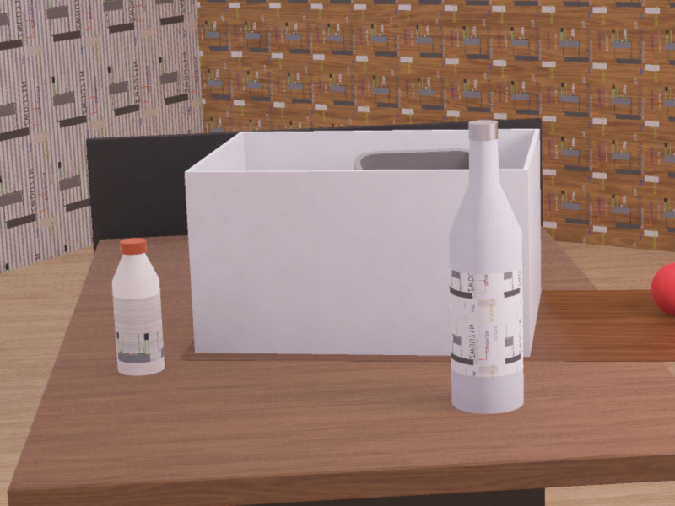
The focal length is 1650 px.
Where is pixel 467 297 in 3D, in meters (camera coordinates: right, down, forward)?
(0.134, 0.046, 1.703)

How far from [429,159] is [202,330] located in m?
0.364

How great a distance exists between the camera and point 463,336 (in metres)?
1.717

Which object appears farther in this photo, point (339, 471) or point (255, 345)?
point (255, 345)

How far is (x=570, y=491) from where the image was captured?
3320 mm

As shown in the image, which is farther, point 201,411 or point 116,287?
point 116,287

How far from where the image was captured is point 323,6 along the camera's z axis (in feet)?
19.114

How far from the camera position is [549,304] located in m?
2.142

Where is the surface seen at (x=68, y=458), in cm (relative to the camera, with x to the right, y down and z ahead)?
(-26.6, 20.3, 163.7)

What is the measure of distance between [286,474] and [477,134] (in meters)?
0.398

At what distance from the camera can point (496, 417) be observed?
171.1cm

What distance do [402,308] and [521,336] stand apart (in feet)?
0.770

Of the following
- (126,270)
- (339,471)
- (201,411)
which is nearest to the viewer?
(339,471)

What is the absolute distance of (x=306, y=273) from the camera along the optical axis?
6.365 ft

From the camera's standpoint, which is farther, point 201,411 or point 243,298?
point 243,298

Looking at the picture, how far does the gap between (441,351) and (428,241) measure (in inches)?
5.20

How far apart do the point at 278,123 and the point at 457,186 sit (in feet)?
13.719

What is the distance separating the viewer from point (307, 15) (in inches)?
231.09

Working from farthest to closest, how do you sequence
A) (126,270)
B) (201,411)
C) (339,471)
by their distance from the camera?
(126,270), (201,411), (339,471)

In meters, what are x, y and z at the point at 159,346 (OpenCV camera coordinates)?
(-0.206, 0.108, 1.909)

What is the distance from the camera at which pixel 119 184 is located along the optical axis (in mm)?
2615

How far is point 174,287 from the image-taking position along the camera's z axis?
7.574ft

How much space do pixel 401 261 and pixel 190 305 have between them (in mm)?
399
